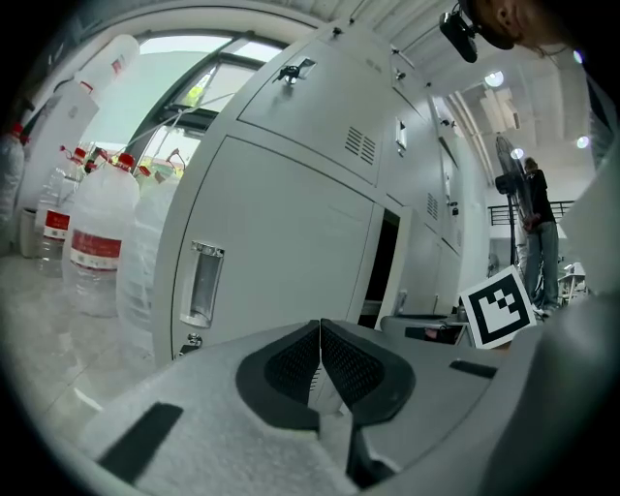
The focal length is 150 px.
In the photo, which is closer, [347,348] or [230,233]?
[347,348]

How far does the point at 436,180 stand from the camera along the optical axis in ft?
1.209

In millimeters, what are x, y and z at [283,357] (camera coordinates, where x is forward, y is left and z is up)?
(64, 16, -57)

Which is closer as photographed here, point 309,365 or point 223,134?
point 309,365

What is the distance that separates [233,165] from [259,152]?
0.038 meters

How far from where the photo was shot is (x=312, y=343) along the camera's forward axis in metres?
0.093

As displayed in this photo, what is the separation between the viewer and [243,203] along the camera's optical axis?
0.167 meters

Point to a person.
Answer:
(538, 218)

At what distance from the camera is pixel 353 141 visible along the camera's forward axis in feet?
0.755

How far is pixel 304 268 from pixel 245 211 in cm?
10.8

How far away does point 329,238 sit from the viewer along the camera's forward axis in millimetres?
216

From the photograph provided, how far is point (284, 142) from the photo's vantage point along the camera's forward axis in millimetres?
182

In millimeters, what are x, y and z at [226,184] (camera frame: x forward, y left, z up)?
(157, 109, 79)

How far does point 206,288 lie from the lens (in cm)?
15.2

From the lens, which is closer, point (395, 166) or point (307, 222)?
point (307, 222)

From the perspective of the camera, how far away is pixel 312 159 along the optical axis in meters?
0.200

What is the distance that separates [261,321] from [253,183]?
182mm

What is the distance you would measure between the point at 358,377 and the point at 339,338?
25mm
